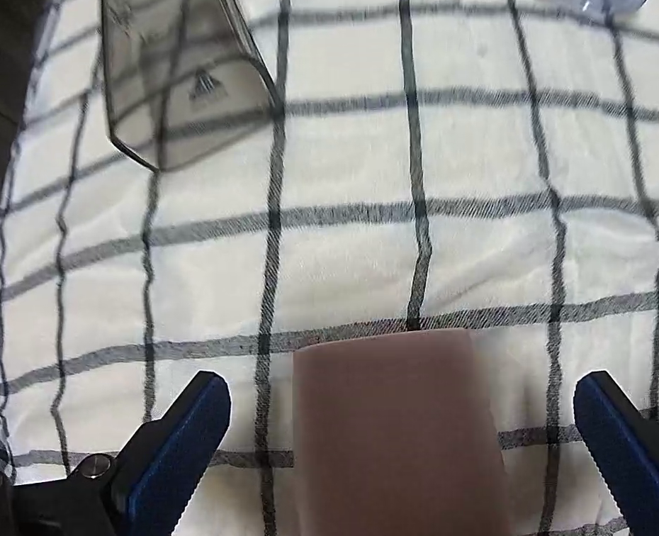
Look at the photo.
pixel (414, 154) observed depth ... 7.0in
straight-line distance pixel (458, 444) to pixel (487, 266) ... 3.3in
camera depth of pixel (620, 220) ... 6.3in
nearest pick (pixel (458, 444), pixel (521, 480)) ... Pixel (458, 444)
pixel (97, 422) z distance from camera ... 7.3in
